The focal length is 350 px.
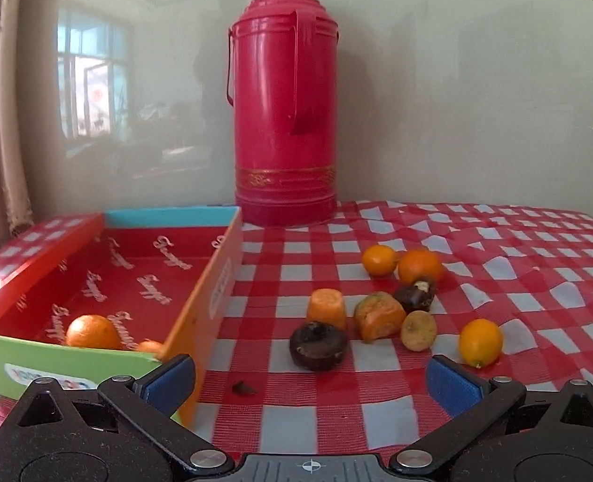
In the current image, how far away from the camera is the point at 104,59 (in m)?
0.52

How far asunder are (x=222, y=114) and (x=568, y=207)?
746mm

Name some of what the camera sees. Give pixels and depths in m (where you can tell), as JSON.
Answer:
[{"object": "checked tablecloth", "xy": [524, 249], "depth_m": 0.397}, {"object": "red thermos", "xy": [285, 103], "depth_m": 0.416}, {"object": "small tan fruit", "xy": [418, 329], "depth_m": 0.220}, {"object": "smaller orange", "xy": [379, 260], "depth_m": 0.326}, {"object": "little yellow-orange fruit", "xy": [479, 342], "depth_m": 0.198}, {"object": "open cardboard box", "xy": [213, 296]}]

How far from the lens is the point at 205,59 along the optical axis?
53.6 centimetres

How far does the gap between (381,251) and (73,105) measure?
2.069 feet

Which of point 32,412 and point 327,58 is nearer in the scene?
point 32,412

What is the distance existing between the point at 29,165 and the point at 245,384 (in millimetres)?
713

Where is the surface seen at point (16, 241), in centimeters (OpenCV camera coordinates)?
(-47.7, -1.3, 45.7)

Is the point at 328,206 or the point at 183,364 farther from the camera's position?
the point at 328,206

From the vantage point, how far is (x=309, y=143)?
17.54 inches

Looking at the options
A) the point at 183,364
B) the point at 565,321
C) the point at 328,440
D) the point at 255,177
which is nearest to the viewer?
the point at 183,364

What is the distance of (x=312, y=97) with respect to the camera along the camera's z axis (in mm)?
411

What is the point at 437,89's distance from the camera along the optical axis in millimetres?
550

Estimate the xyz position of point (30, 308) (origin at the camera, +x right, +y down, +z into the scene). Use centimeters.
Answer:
(-22.3, 5.0, 22.7)

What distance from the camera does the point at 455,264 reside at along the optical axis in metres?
0.35

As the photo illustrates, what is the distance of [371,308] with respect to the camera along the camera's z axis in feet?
0.78

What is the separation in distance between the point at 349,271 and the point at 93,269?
10.83 inches

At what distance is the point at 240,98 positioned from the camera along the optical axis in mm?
442
